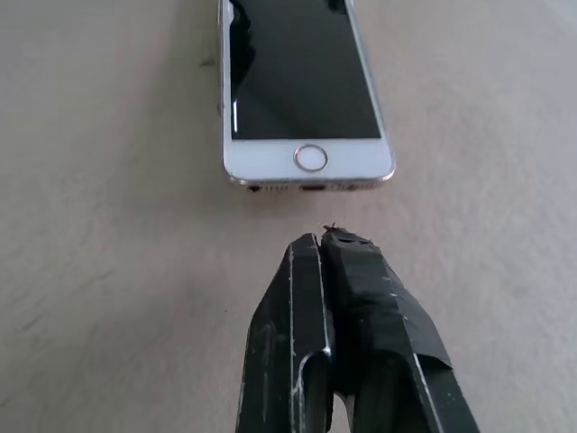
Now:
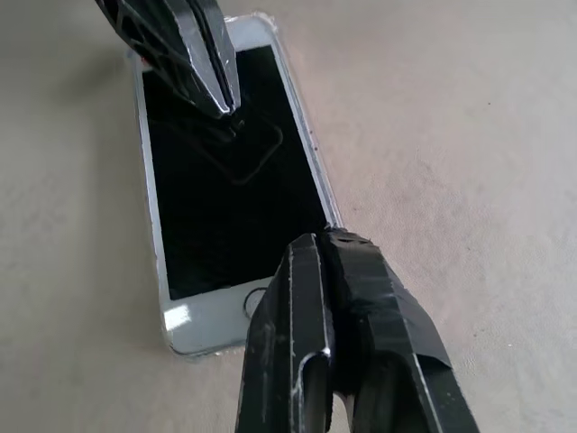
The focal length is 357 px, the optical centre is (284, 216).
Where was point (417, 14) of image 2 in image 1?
out of view
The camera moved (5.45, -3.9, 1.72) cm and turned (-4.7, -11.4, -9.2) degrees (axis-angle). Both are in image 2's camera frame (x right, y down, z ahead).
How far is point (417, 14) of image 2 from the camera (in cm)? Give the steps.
Match in image 1: out of view, so can't triangulate
Depth ≈ 16.1 cm
